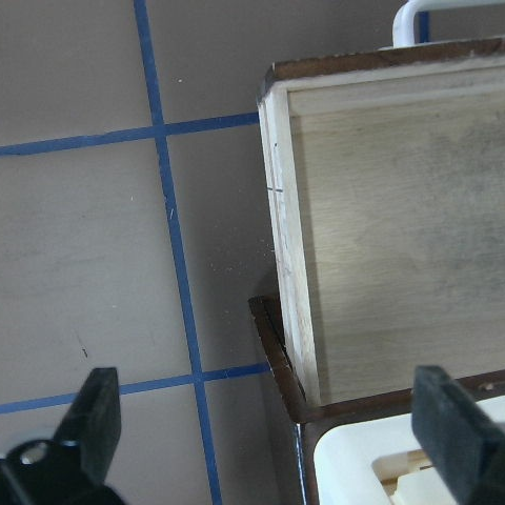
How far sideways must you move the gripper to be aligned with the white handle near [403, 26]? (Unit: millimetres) right by 85 mm
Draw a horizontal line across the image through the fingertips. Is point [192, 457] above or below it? below
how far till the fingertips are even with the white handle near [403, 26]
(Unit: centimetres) about 15.7 cm
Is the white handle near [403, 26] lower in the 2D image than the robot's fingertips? no
